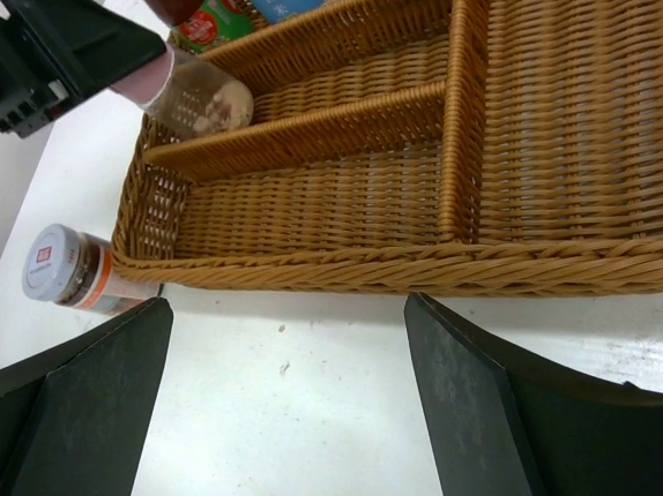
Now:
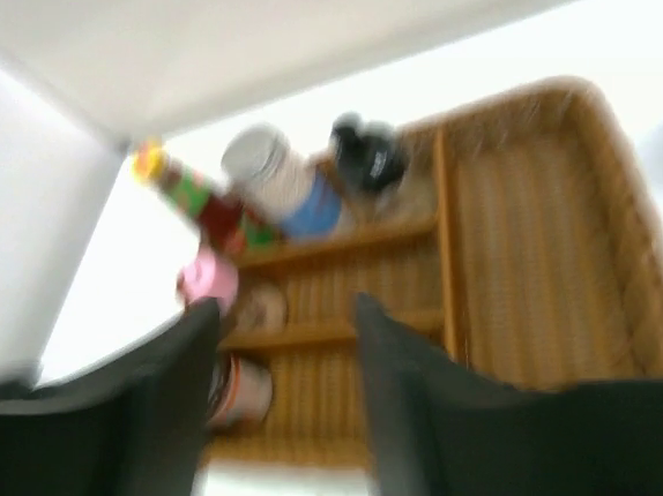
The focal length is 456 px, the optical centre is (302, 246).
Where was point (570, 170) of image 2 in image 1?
out of view
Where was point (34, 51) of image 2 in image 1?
out of view
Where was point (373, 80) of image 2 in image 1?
out of view
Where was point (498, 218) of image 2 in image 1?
out of view
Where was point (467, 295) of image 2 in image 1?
[486, 78]
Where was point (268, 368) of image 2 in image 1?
[238, 185]
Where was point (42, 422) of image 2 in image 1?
on the gripper
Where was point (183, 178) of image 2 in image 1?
out of view
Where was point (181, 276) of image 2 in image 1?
hidden
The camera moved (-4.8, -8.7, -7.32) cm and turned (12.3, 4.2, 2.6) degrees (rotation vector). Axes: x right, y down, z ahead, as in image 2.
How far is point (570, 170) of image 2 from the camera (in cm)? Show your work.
In image 1: out of view, so can't triangulate
Estimated depth ≈ 37.7 cm
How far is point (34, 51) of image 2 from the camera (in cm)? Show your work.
In image 1: out of view, so can't triangulate
Estimated depth ≈ 69.6 cm
